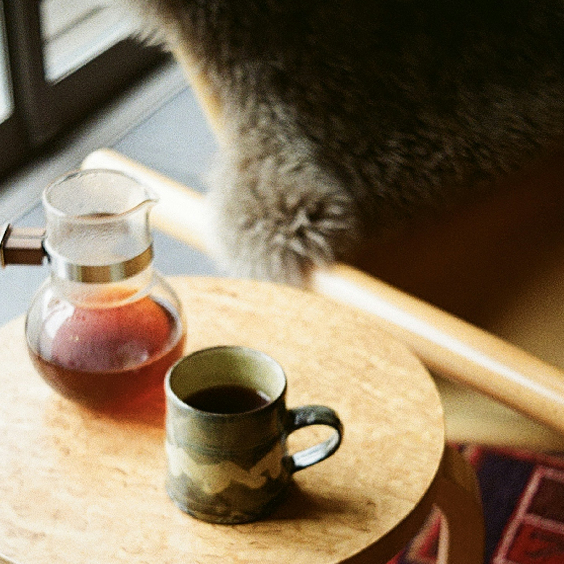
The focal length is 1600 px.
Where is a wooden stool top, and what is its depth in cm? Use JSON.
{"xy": [115, 495], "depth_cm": 104.7}
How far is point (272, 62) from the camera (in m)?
1.353
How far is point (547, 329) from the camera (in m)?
1.360
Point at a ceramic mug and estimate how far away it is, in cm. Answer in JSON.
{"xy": [234, 434], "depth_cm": 97.7}
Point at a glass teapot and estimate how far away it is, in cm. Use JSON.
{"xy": [93, 294], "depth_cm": 106.6}
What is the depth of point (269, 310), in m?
1.204
